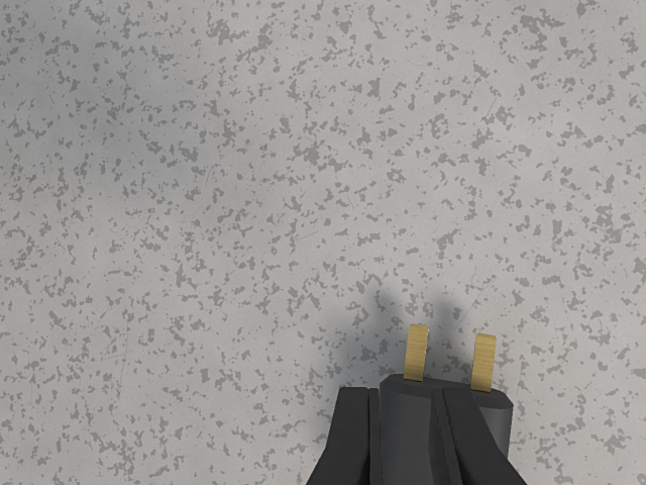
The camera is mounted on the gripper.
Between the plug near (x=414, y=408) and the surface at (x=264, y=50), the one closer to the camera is the plug near (x=414, y=408).
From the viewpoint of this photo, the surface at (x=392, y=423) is 0.166 meters away.
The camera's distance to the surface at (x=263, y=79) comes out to 0.202 meters.
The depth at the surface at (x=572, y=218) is 0.174 meters.
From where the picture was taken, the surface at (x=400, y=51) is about 0.191 meters away.
